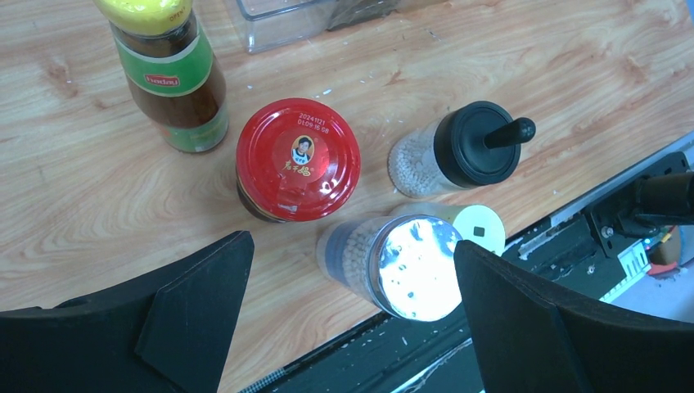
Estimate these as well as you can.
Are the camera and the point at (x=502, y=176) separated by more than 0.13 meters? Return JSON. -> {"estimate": true}
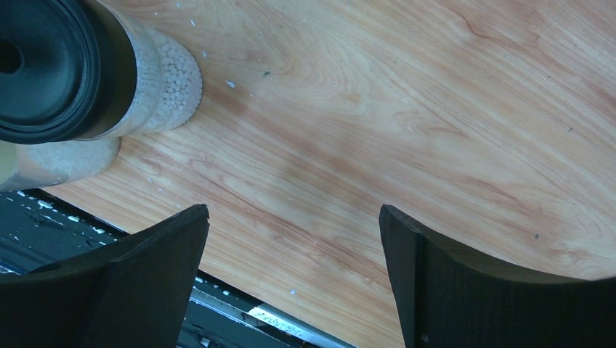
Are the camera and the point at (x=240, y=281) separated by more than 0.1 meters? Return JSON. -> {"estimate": true}
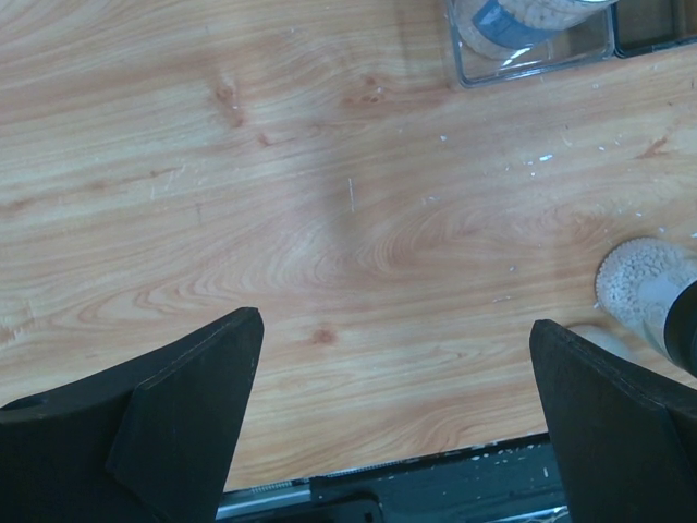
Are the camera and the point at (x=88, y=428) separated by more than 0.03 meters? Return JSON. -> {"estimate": true}
